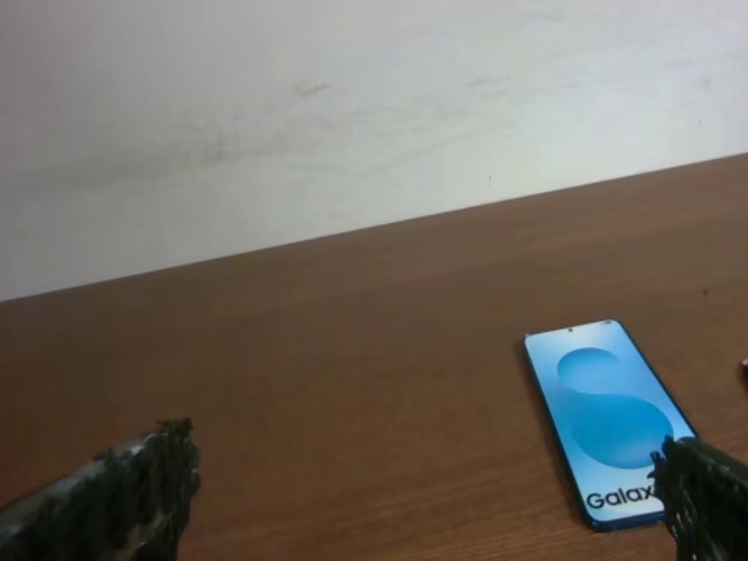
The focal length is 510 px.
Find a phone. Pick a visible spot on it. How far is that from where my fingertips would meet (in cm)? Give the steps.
Where the fingertips would meet: at (430, 460), depth ≈ 9.5 cm
Phone: at (616, 413), depth ≈ 30.6 cm
Forward = object depth - fingertip depth = 30.6 - 9.5 = 21.1 cm
Right of the fingertips ≈ 11.0 cm
Down from the fingertips ≈ 4.7 cm
Straight-line distance = √(forward² + right² + down²) = √(21.1² + 11.0² + 4.7²) = 24.3 cm
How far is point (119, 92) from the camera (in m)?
0.53
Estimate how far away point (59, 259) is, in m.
0.61
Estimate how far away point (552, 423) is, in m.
0.31
